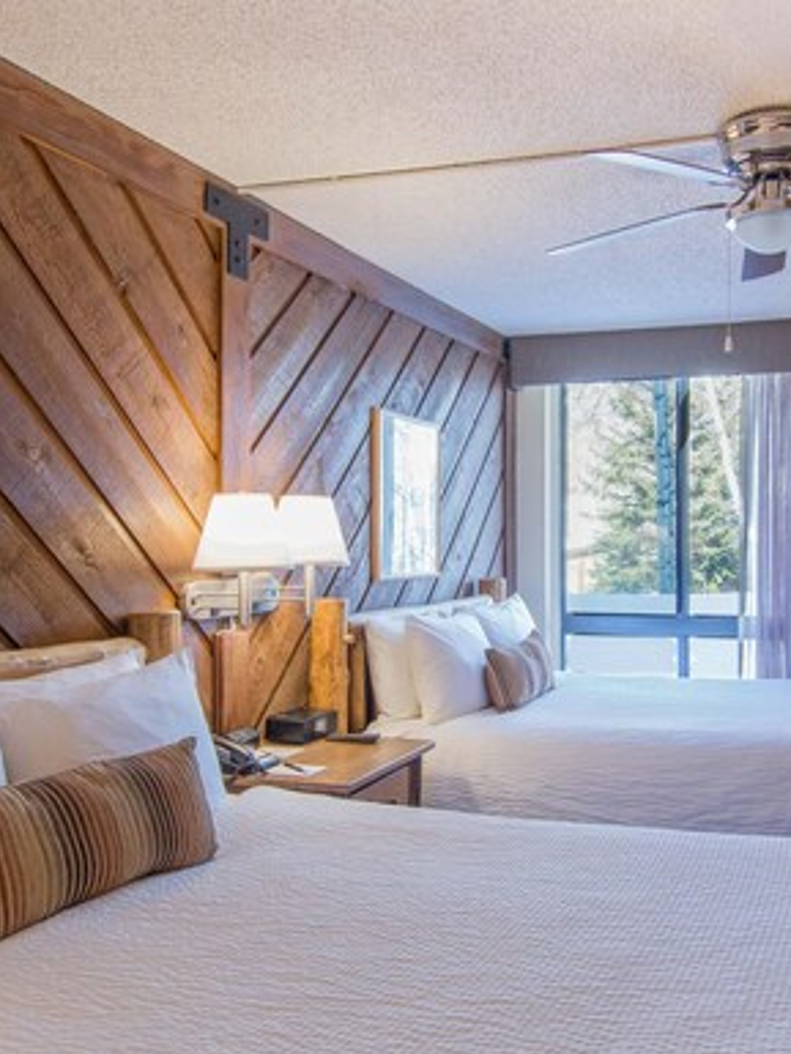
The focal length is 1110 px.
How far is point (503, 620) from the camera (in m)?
4.867
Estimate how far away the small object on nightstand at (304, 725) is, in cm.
357.4
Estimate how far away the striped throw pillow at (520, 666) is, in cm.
429.3
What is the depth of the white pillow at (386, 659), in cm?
412.5
